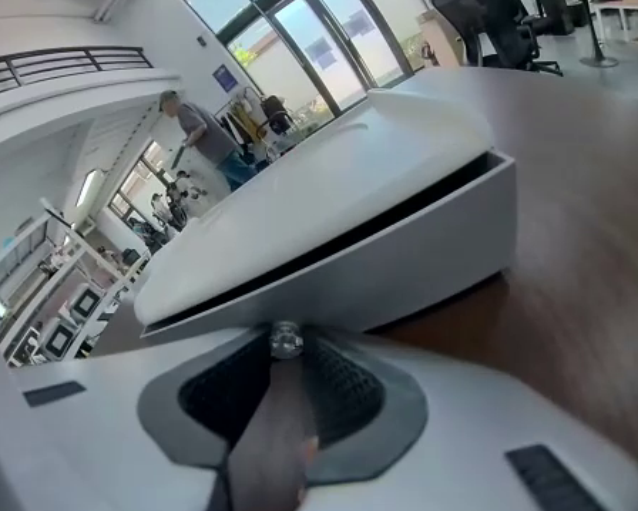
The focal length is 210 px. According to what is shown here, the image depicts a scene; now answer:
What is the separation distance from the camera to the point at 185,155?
337.2 cm

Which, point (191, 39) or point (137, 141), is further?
point (137, 141)

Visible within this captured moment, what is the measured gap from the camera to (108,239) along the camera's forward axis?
5064mm

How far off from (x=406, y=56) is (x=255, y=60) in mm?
2806

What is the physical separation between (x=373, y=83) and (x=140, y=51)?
4.601 metres

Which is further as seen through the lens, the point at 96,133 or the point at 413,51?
the point at 413,51

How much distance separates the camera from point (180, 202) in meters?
3.104

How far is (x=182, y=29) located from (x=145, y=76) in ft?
4.312

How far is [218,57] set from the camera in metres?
2.490

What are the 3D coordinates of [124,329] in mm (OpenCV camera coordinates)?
(-530, 234, 456)

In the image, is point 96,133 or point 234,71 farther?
point 234,71

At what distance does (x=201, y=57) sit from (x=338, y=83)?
2.592 metres

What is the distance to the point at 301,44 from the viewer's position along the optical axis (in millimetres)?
2699

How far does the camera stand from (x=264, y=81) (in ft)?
10.184

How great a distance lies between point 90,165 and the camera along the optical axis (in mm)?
2496

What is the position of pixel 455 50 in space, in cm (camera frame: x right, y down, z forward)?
(208.3, -274.5, 199.9)

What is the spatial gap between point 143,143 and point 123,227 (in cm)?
304.4

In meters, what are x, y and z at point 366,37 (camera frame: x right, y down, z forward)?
(1.009, -3.737, 2.628)

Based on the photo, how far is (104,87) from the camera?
52.23 inches

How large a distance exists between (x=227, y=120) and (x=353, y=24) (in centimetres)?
288.7

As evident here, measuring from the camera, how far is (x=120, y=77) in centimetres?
148.5
